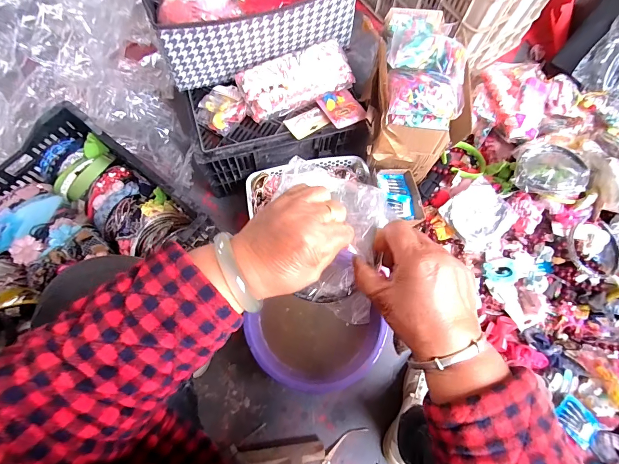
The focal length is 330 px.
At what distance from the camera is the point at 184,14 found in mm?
598

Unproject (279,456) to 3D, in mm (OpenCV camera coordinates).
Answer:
(-61, 456, 664)

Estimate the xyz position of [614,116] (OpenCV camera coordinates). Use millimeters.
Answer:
(837, -317, 899)

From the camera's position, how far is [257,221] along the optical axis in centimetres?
27.5

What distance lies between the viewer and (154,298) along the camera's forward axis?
24.2cm

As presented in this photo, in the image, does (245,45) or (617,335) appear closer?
(245,45)

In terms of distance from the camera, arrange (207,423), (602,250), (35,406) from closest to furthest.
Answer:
(35,406) < (207,423) < (602,250)

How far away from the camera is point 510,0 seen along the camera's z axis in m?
0.778

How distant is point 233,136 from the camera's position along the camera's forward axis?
2.354ft

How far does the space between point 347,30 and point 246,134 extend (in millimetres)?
317

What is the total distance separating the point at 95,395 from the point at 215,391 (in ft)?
1.783

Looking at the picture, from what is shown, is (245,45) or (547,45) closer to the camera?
(245,45)

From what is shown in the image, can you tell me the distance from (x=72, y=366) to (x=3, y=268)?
58.2 cm

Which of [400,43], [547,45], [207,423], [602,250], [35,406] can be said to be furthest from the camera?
[547,45]

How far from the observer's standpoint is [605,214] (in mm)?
839

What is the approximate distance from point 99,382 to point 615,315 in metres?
1.014

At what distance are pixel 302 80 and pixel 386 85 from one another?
166mm

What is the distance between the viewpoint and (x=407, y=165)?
0.762 metres

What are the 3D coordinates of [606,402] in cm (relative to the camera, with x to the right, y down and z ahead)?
(60.4, 34.7, 66.7)

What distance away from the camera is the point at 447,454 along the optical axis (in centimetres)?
23.7

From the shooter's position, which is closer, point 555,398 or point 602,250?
point 555,398

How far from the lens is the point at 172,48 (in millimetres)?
601

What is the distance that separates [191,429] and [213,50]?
0.626 meters
